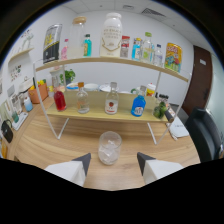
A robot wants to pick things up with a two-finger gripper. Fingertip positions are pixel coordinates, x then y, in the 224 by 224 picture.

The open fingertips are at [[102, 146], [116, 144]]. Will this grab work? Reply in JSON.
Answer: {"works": false, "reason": "too_narrow"}

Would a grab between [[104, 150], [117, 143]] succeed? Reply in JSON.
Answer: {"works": false, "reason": "too_narrow"}

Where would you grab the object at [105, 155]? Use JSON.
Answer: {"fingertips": [[95, 143], [123, 146]]}

